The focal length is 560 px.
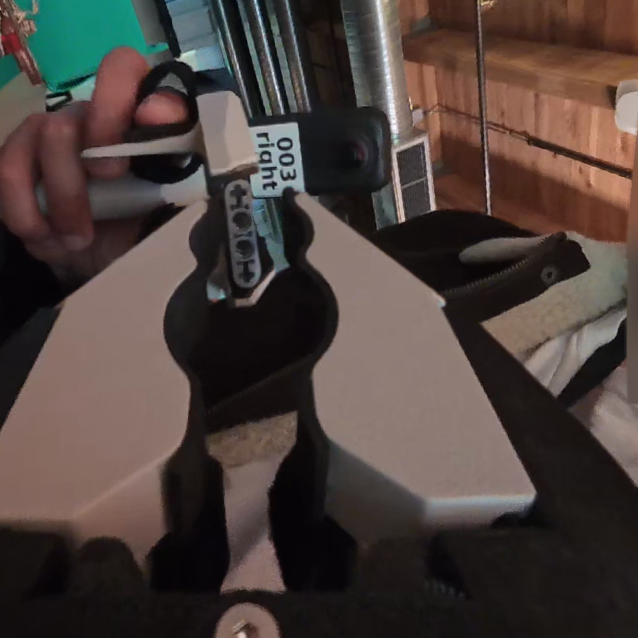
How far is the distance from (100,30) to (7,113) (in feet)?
2.37

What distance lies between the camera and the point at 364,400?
0.08 m

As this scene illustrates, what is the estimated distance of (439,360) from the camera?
8.8 cm

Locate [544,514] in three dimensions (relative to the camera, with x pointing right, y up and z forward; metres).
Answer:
(0.025, -0.022, 0.071)

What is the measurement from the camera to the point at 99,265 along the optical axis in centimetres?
27.6

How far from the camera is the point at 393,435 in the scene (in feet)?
0.25

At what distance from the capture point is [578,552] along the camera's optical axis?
0.221 feet

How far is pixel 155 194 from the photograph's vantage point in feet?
0.82

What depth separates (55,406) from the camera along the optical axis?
7.5cm

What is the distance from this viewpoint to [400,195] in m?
4.21

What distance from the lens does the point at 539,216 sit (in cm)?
425.3

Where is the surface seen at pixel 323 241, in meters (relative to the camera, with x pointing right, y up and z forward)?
(0.000, 0.016, 0.112)

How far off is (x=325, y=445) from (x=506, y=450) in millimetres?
23

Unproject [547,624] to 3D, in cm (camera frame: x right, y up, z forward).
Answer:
(2.1, -2.9, 6.1)
